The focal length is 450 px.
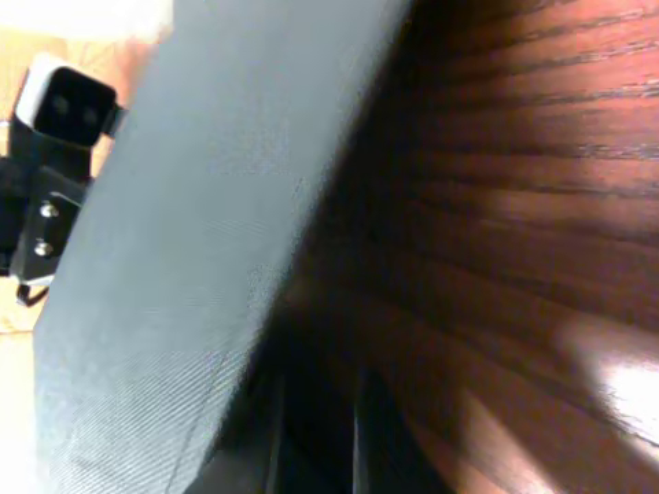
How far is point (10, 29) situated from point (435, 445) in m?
1.019

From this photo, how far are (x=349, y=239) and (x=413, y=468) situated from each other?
0.071 meters

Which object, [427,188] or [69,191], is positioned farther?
[69,191]

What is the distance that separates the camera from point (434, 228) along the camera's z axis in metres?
0.102

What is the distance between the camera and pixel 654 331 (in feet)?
0.227

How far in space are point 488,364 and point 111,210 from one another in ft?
0.447

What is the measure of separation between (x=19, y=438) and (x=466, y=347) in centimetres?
114.9

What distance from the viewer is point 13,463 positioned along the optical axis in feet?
3.016

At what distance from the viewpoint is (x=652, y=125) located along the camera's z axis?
2.65 inches

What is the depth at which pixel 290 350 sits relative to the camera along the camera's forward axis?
158mm

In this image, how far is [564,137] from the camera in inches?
3.05

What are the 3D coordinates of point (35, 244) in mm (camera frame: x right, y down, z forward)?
(-158, -1, 223)

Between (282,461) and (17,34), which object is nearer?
(282,461)

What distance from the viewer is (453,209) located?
0.097 metres

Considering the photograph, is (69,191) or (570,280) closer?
(570,280)

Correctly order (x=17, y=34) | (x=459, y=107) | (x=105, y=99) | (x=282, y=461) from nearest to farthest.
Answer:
(x=282, y=461) → (x=459, y=107) → (x=105, y=99) → (x=17, y=34)

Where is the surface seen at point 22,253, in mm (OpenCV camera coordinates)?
(-165, 3, 223)

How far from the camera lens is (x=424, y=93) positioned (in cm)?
10.1

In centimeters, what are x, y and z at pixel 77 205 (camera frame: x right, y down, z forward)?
(-13.2, -2.2, 22.2)

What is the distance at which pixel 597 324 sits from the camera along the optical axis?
75mm

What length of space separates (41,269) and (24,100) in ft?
0.310

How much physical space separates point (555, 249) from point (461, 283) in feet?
0.069

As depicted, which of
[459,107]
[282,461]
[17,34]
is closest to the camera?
[282,461]
